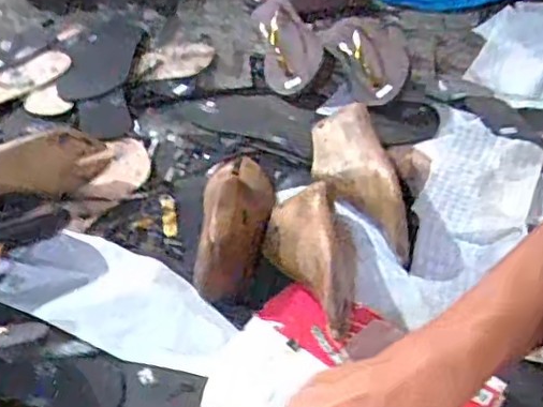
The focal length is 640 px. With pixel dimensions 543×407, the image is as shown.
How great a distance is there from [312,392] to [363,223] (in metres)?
0.39

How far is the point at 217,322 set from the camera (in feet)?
2.12

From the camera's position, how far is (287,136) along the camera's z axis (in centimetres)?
87.7

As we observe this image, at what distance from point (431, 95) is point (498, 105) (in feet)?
0.33

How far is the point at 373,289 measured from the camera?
70.3 cm

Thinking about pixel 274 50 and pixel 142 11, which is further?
pixel 142 11

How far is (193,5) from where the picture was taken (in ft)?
3.90

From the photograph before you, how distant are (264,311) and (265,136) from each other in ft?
1.00

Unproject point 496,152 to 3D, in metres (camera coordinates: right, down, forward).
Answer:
(0.298, -0.067, 0.886)

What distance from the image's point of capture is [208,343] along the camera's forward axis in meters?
0.63

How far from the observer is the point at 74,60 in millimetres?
971

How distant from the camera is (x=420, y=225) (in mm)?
775

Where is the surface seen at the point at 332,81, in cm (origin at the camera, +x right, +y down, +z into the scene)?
(9.4, -19.1, 103.0)

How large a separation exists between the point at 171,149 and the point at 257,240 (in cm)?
24.4

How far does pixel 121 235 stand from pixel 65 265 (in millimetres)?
86

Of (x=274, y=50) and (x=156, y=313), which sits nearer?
(x=156, y=313)

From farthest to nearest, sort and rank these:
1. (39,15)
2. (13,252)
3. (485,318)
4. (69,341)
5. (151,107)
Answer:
(39,15) > (151,107) > (13,252) > (69,341) > (485,318)

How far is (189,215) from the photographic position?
0.77 meters

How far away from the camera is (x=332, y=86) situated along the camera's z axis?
1027 millimetres

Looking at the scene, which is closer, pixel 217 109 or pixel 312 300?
pixel 312 300

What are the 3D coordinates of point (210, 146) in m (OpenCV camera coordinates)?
(-0.084, -0.079, 0.885)

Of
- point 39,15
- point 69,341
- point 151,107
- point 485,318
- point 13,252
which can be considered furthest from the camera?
point 39,15

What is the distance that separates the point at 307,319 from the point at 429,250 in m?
0.19
